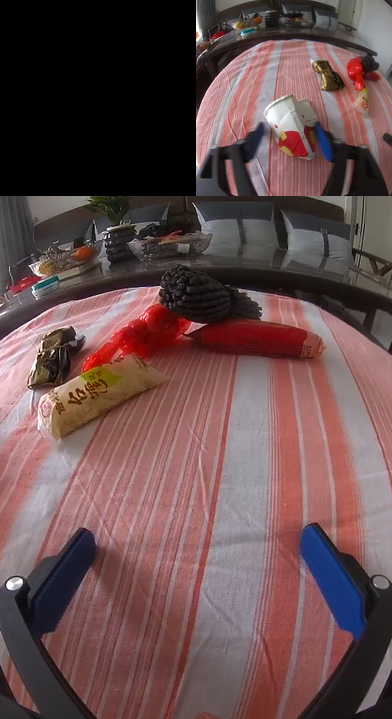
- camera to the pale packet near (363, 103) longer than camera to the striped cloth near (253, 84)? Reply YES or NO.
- NO
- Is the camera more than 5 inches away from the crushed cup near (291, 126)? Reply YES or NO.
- NO
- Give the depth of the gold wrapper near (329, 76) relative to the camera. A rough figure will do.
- 7 inches
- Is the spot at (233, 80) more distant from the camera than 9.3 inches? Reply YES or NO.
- NO
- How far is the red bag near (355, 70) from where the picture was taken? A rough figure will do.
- 7 inches
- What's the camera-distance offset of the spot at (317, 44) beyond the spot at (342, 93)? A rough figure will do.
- 5 inches
